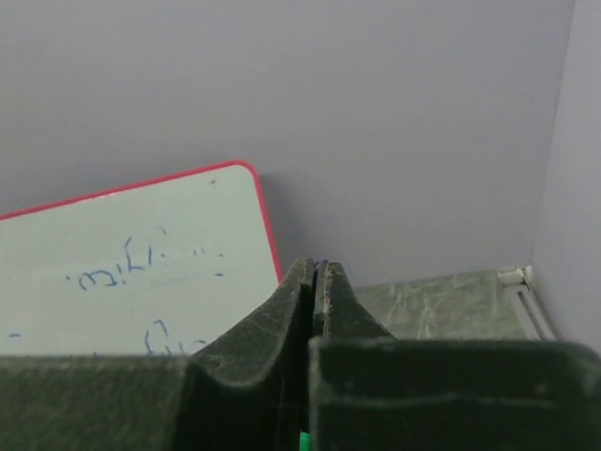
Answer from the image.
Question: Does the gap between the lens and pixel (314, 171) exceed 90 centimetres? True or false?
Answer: False.

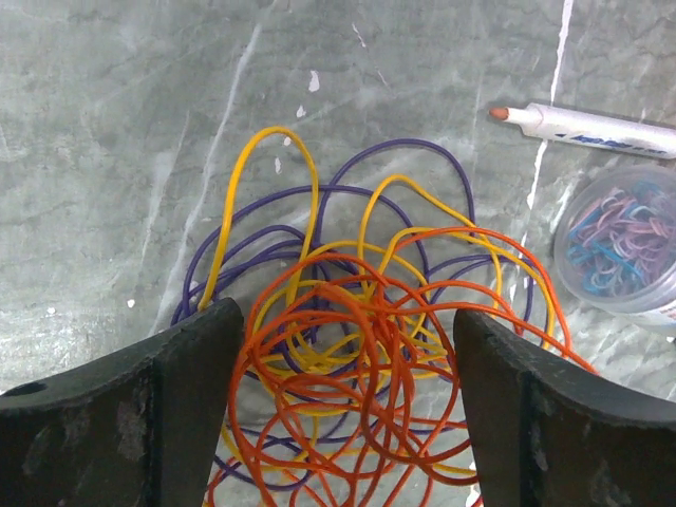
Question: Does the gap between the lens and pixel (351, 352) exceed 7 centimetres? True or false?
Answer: True.

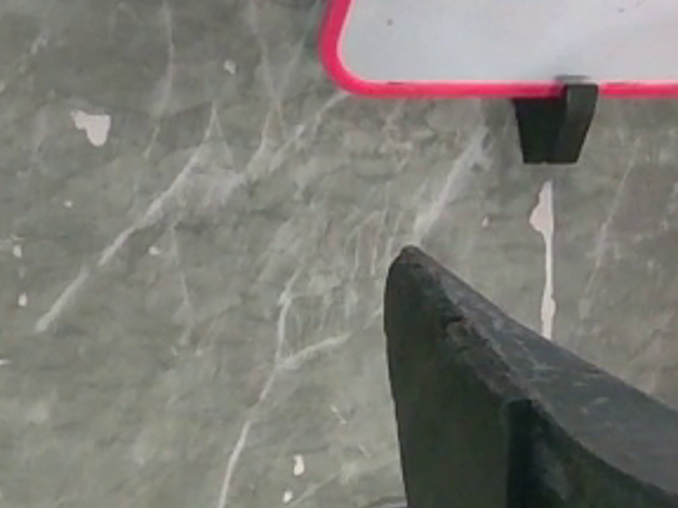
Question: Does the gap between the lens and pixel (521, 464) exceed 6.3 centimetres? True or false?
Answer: True.

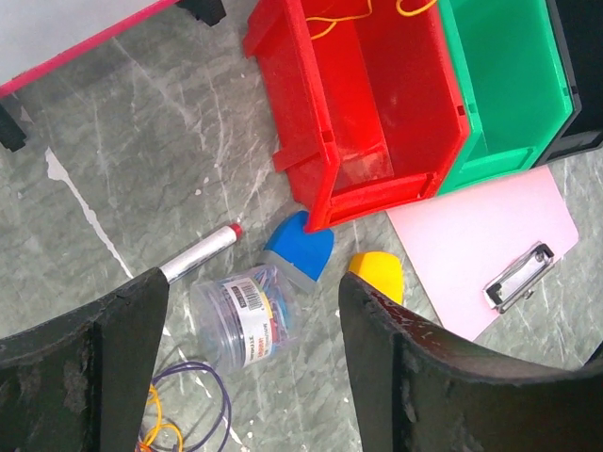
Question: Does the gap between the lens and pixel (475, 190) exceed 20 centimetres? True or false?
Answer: True.

